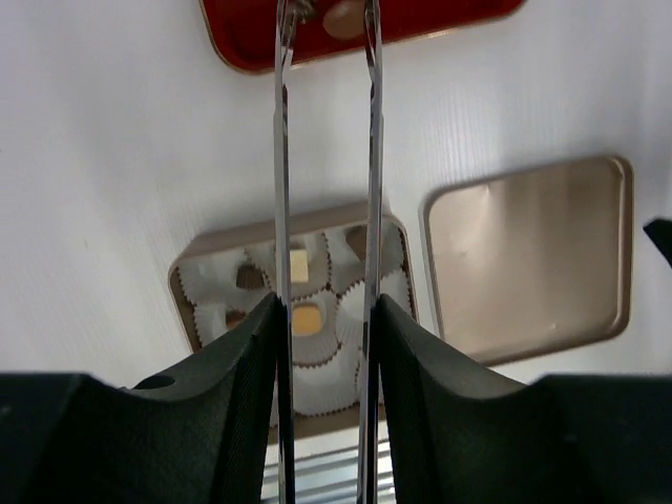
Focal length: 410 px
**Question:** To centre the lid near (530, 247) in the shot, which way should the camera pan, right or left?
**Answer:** right

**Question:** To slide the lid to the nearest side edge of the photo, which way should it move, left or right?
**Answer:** right

